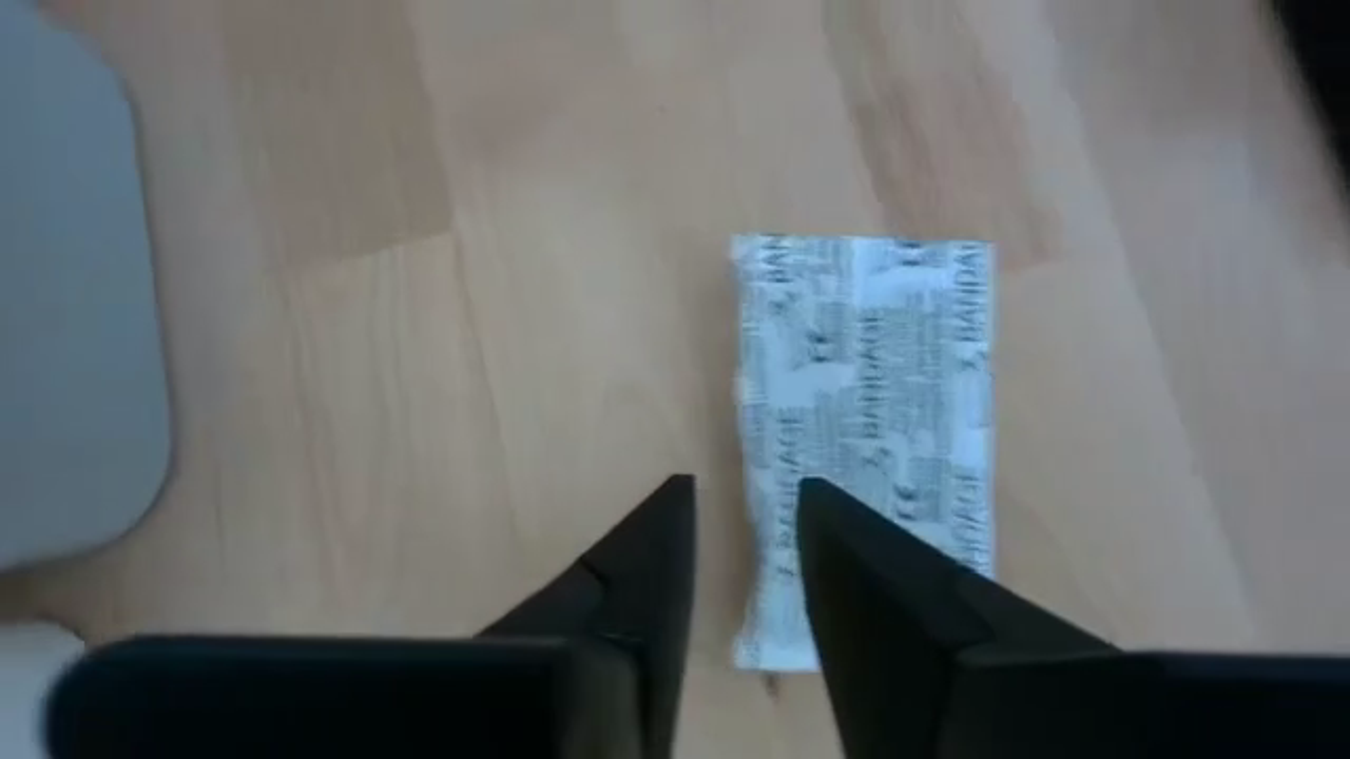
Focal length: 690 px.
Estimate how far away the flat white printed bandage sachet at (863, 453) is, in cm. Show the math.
Real size ≈ 5.2 cm
Edges: (743, 453), (994, 453)
Size in pixels = 994 − 743 = 251 px
Depth = focal length × real size / size in pixels = 690 × 5.2 / 251 = 14.3 cm
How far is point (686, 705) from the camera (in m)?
0.141
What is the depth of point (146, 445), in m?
0.150
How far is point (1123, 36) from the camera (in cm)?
14.9
